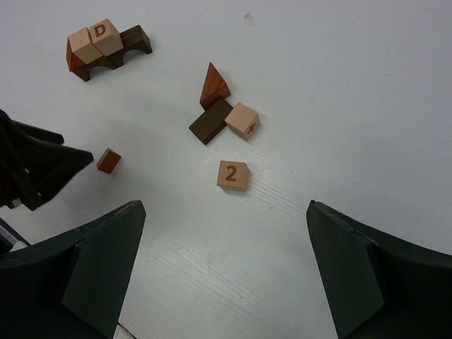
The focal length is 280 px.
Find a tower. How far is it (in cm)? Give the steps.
Location: (106, 47)
Edge pixels: (67, 62), (143, 29)
Apparent size = √((143 − 67)² + (62 − 29)²) = 83 px
True size ≈ 12.1 cm
Depth = focal length × true size / apparent size = 280 × 12.1 / 83 = 40.8 cm
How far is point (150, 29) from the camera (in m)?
0.430
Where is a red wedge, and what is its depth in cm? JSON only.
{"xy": [214, 86], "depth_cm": 35.0}
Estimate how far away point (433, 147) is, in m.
0.306
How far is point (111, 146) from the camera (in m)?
0.398
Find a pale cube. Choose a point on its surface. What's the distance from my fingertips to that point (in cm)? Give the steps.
Where the fingertips would meet: at (223, 207), depth ≈ 14.9 cm
Pale cube: at (242, 120), depth ≈ 33.0 cm
Forward = object depth − fingertip depth = 33.0 − 14.9 = 18.1 cm
Right of the fingertips ≈ 2.2 cm
Down from the fingertips ≈ -7.8 cm
Distance = √(forward² + right² + down²) = √(18.1² + 2.2² + (-7.8)²) = 19.8 cm
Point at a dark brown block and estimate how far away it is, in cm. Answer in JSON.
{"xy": [209, 121], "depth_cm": 35.6}
